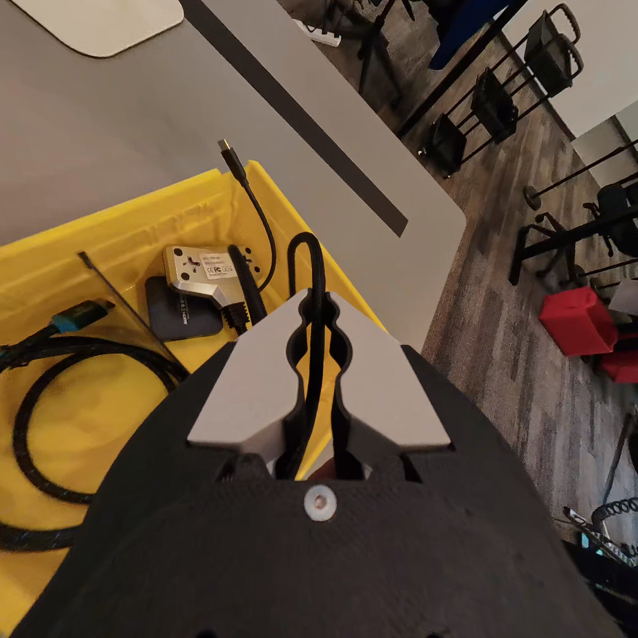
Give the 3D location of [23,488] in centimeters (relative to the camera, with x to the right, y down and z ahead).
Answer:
(-20.8, 12.0, 18.9)

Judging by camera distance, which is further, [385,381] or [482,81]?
[482,81]

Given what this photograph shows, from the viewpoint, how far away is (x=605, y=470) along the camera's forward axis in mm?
2023

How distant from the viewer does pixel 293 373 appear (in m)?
0.08

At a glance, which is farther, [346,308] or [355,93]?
[355,93]

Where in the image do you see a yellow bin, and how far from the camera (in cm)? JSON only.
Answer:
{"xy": [86, 397], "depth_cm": 21.6}

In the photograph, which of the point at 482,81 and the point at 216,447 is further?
the point at 482,81

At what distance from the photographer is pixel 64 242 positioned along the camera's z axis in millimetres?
158

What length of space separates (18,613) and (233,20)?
2.088ft

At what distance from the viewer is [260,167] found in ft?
0.73

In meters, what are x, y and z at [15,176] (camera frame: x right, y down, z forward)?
(-0.260, -0.122, 0.229)

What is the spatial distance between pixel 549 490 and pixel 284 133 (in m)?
2.31

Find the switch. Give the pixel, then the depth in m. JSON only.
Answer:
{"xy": [200, 272], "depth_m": 0.242}

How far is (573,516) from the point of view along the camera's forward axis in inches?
64.37

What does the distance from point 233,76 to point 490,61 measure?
386.3 cm

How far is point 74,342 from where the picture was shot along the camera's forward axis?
200 millimetres

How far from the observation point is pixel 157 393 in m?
0.24

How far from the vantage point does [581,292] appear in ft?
6.36

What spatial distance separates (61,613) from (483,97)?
2.07m

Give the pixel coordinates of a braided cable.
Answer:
(316, 269)
